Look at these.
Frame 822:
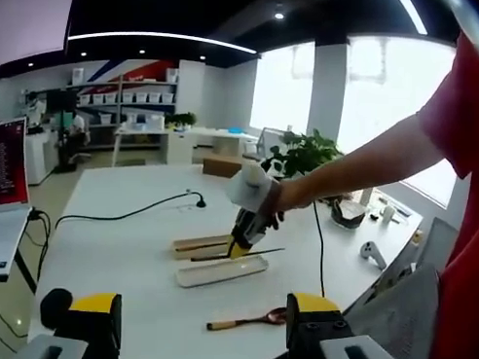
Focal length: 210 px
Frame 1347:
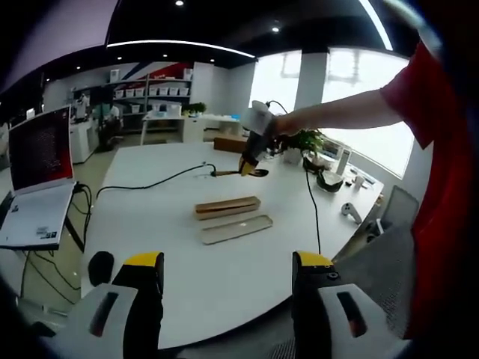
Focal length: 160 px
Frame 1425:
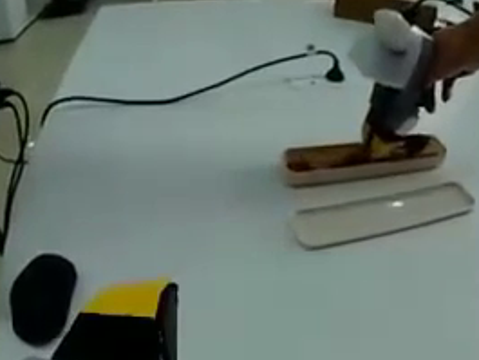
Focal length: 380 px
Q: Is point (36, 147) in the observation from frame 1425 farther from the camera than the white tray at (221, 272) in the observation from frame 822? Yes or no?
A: Yes
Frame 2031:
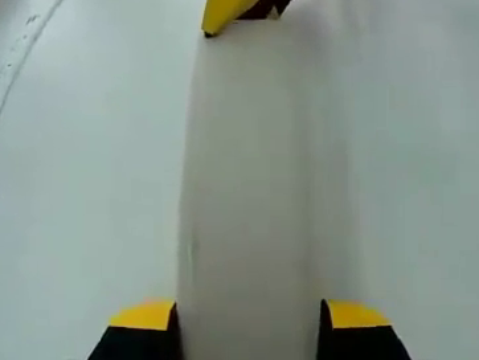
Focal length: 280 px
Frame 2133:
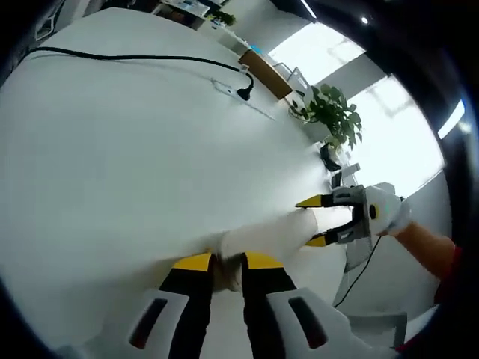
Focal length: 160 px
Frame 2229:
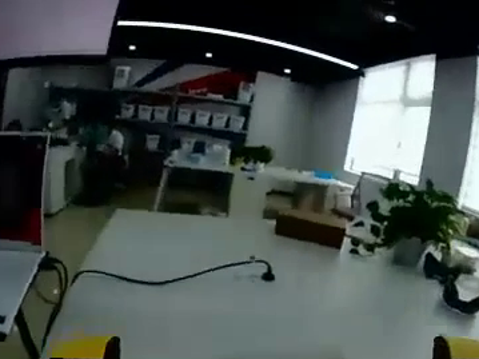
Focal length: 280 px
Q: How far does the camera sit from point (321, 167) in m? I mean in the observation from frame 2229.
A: ~5.54 m
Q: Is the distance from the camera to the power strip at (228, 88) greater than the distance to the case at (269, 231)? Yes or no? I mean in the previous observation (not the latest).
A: Yes
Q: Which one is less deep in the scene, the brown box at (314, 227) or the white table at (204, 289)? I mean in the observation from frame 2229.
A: The white table
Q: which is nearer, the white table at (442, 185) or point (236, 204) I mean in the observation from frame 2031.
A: Point (236, 204)
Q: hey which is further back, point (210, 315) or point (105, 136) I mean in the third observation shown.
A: Point (105, 136)
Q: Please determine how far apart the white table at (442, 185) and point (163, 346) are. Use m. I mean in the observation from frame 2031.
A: ~0.16 m
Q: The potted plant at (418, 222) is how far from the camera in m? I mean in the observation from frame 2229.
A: ~0.94 m
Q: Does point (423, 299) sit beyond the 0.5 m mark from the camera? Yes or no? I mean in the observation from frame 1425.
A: No
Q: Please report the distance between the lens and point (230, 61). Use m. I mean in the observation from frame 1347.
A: ~4.69 m
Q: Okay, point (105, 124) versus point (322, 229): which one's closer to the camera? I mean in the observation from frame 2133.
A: Point (105, 124)
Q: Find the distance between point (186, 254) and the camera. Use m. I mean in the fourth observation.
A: ~0.11 m
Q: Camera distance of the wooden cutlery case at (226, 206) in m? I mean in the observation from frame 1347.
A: ~0.52 m
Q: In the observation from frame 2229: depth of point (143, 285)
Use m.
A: ~0.65 m
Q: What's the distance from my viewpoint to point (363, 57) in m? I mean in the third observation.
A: ~0.37 m
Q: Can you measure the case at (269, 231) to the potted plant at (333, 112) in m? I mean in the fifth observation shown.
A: ~0.83 m
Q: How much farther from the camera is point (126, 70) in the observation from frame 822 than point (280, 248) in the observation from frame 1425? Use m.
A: 4.22 m
